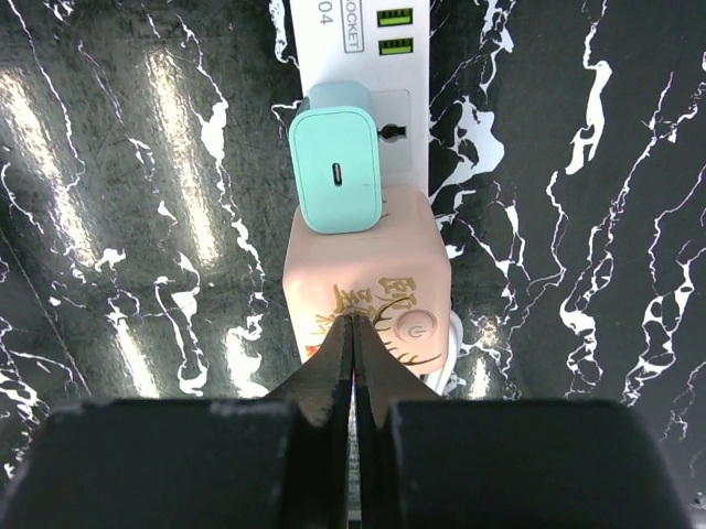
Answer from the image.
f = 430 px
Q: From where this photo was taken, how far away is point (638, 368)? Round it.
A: Seen from the camera, point (638, 368) lies at a depth of 30 cm.
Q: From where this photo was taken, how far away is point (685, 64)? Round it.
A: Seen from the camera, point (685, 64) lies at a depth of 19 cm.
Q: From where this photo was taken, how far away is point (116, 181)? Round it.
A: Seen from the camera, point (116, 181) lies at a depth of 22 cm.
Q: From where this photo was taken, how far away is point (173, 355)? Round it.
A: Seen from the camera, point (173, 355) lies at a depth of 29 cm.
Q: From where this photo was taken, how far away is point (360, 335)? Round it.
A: Seen from the camera, point (360, 335) lies at a depth of 12 cm.
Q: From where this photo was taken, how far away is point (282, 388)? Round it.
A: Seen from the camera, point (282, 388) lies at a depth of 9 cm.
